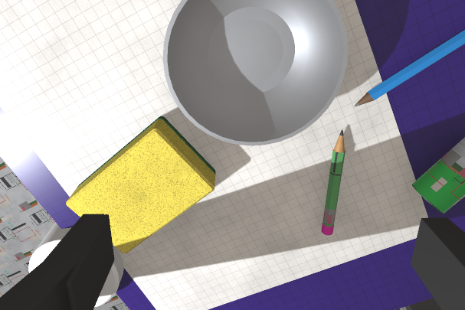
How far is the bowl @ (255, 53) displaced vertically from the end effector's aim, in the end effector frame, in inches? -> 0.9 in up
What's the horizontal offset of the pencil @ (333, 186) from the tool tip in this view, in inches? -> 3.4 in to the right
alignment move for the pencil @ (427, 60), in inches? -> 5.6 in to the right, 0.7 in up
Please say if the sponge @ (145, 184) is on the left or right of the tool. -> left
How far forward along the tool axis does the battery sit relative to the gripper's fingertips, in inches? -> 7.1 in
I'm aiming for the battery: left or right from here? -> right
